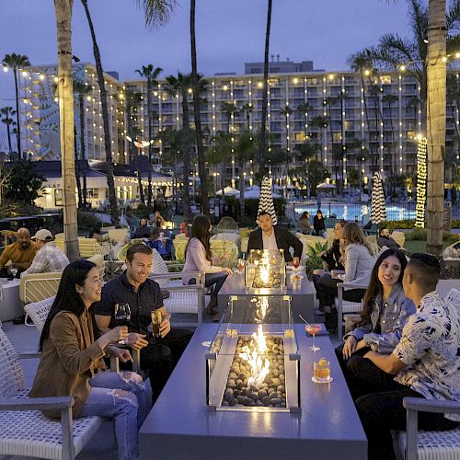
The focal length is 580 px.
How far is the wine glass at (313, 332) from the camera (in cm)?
397.1
